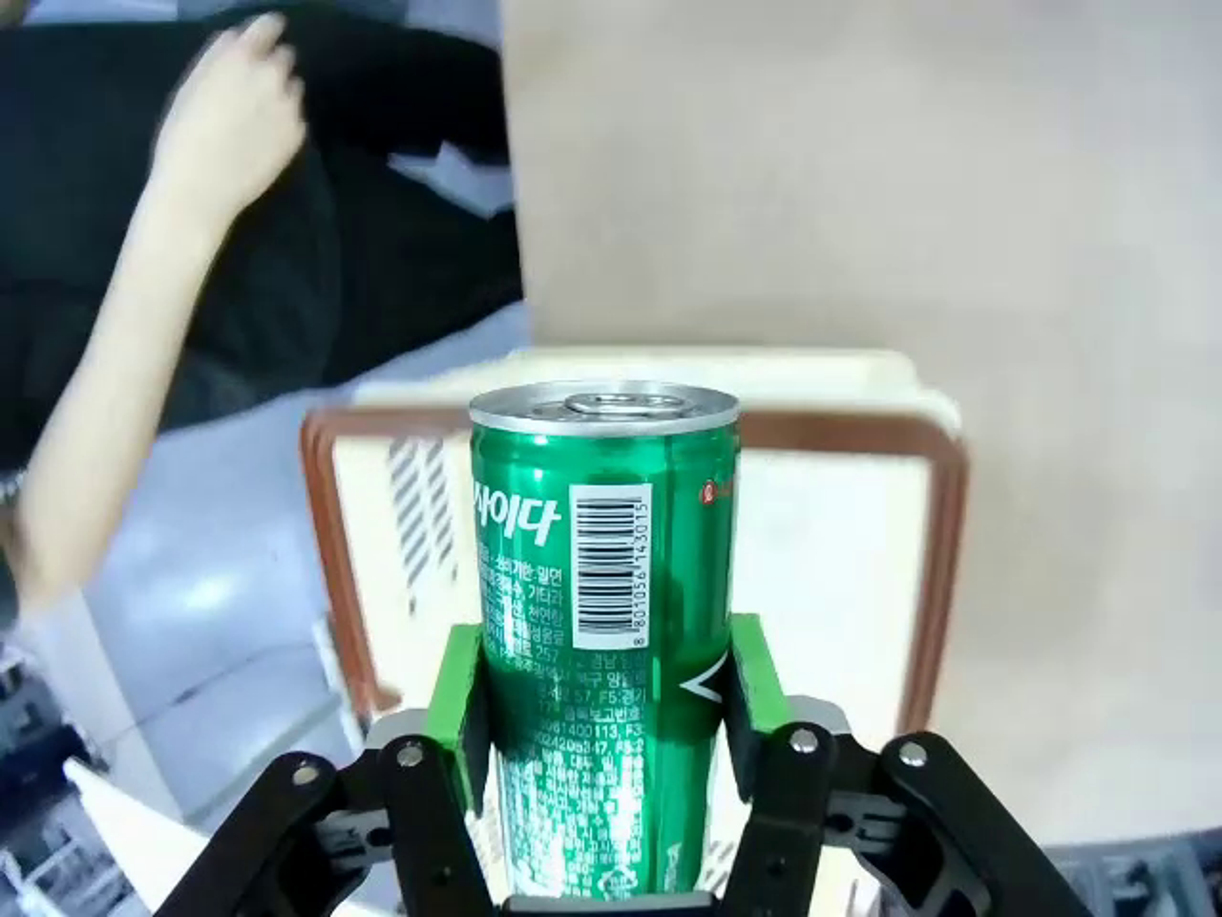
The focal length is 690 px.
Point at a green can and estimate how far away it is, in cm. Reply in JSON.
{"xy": [604, 478], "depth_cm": 11.0}
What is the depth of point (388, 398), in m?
0.263
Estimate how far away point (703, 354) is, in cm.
40.8
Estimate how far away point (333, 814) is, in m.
0.091
